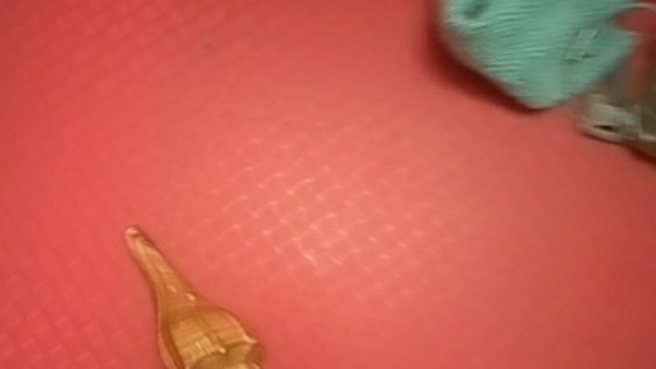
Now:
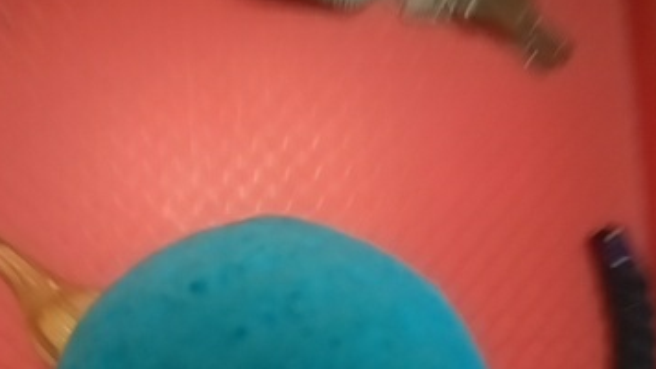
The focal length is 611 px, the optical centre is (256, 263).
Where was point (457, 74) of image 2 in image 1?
[618, 198]
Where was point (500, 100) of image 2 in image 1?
[653, 233]
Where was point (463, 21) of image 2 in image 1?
[636, 149]
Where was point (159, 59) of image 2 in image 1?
[340, 113]
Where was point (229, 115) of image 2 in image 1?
[392, 181]
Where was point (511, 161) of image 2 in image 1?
[650, 294]
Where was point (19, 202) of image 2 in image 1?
[177, 211]
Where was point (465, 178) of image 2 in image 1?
[601, 299]
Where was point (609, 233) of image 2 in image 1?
out of view
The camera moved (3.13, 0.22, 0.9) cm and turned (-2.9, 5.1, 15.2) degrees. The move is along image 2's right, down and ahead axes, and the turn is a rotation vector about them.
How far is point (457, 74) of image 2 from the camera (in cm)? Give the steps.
In image 1: (618, 198)
Lens distortion: too large to triangulate
Depth by eye ≈ 24.0 cm
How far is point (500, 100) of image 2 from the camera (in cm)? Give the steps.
In image 1: (653, 233)
Lens distortion: too large to triangulate
Depth by eye ≈ 24.1 cm
